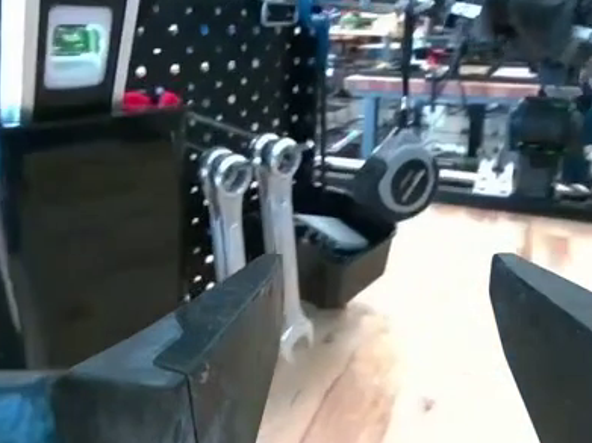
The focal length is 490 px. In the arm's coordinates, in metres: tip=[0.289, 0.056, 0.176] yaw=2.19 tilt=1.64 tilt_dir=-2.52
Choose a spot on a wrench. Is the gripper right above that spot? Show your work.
Wrench: at (277, 154)
Where the gripper would land: below the picture
Error right in the picture ≈ -0.051 m
Error up in the picture ≈ 0.169 m
Picture right, in the arm's axes = (cos(yaw), sin(yaw)) = (cos(2.19), sin(2.19)) = (-0.580, 0.814)
Picture up, in the arm's axes = (-sin(yaw), cos(yaw)) = (-0.814, -0.580)
Move = error right · picture right + error up · picture up = -0.051 · (-0.580, 0.814) + 0.169 · (-0.814, -0.580) = (-0.108, -0.140) m
Goal = tip + move = (0.289, 0.056) + (-0.108, -0.140) = (0.181, -0.084) m
Length of the move = √((-0.108)² + (-0.140)²) = 0.177 m
Lined up (within 0.02 m)? 0.177 ≥ 0.02, so no
